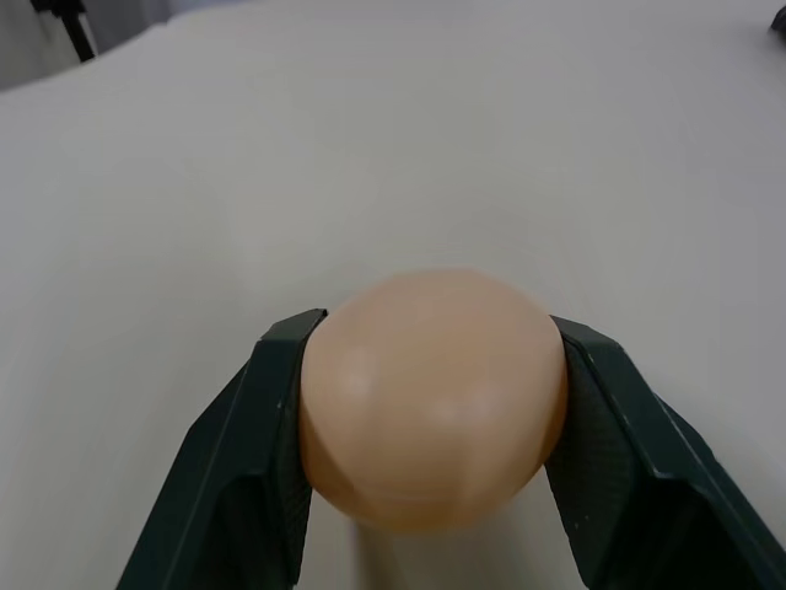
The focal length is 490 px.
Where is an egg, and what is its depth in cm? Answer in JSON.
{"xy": [430, 393], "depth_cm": 6.7}
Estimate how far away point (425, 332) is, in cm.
7.3
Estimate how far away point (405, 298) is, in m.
0.080
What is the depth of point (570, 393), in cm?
7.5
